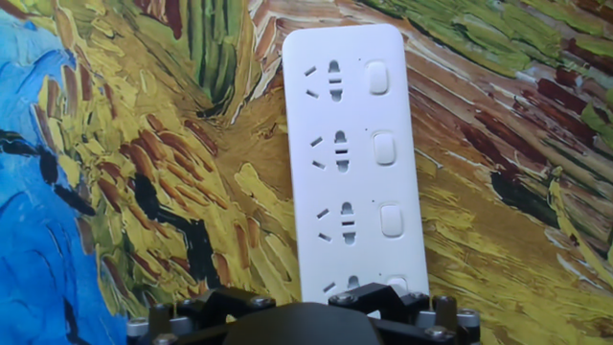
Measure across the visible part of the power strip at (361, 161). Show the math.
True size ≈ 7.2 cm
Edge pixels: (291, 168), (414, 157)
Apparent size = sqrt((414 - 291)^2 + (168 - 157)^2) = 123 px
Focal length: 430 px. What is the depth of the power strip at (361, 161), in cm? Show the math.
Distance = focal length * true size / apparent size = 430 * 7.2 / 123 = 25.2 cm
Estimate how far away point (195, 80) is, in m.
0.280
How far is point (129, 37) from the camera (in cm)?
28.0
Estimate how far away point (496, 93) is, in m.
0.288
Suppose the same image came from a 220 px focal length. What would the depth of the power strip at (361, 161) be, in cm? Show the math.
Distance = focal length * true size / apparent size = 220 * 7.2 / 123 = 12.9 cm
